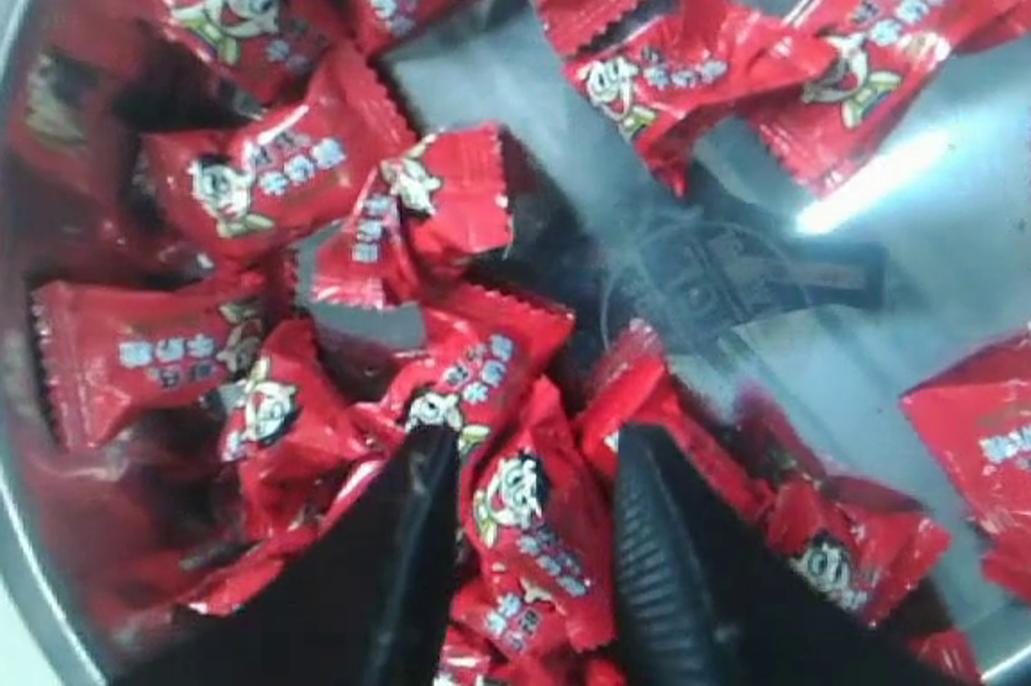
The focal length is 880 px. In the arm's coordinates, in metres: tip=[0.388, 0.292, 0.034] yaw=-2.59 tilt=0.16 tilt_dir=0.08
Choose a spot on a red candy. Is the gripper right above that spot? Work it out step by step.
Red candy: pixel (127, 352)
Spot straight below the gripper: (566, 371)
Offset right in the picture ≈ -0.067 m
Offset up in the picture ≈ 0.008 m
Picture right, in the arm's axes = (cos(yaw), sin(yaw)) = (cos(-2.59), sin(-2.59)) = (-0.852, -0.524)
Picture up, in the arm's axes = (-sin(yaw), cos(yaw)) = (0.524, -0.852)
Move = offset right × picture right + offset up × picture up = -0.067 × (-0.852, -0.524) + 0.008 × (0.524, -0.852) = (0.061, 0.028) m
Target = tip + move = (0.388, 0.292) + (0.061, 0.028) = (0.449, 0.320) m
Length of the move = √(0.061² + 0.028²) = 0.067 m
Lined up (within 0.02 m)? 0.067 ≥ 0.02, so no
